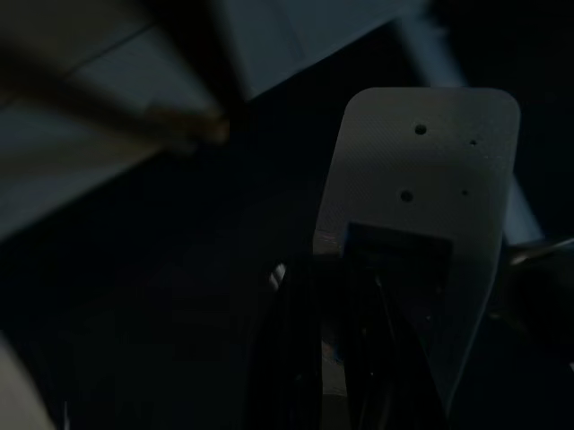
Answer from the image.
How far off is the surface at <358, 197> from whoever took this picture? 0.110 m.
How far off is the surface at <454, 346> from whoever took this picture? 0.099 m.
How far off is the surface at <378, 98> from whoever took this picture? 0.118 m.
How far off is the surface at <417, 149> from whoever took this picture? 0.110 m.
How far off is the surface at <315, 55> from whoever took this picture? 0.614 m.
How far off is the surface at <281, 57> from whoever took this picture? 0.610 m.
